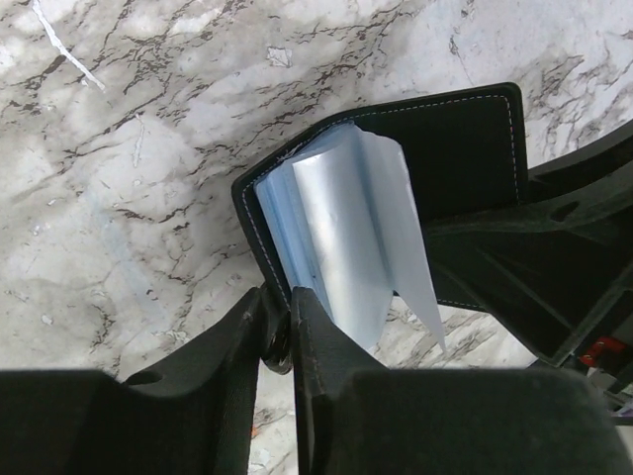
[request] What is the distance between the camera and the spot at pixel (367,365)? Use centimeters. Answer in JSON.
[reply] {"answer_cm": 8.1}
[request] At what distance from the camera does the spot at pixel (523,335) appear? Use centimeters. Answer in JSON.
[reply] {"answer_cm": 17.0}
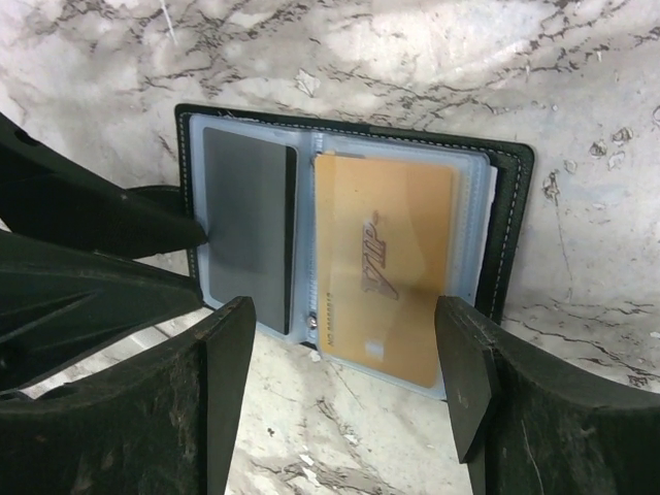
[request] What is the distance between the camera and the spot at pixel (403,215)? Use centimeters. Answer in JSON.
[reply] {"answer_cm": 15.6}
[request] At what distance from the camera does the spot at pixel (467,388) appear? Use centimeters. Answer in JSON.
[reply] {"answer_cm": 10.8}
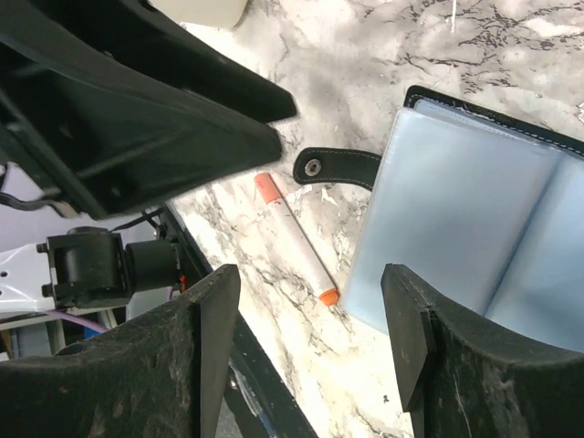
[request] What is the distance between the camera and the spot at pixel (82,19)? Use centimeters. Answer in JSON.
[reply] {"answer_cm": 17.8}
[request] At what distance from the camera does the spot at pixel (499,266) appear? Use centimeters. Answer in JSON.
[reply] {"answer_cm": 14.4}
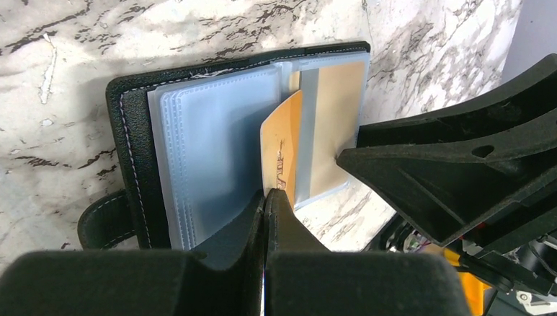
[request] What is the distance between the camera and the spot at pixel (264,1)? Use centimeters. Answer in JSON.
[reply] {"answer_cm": 13.6}
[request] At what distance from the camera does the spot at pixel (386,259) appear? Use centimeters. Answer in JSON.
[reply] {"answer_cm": 3.3}
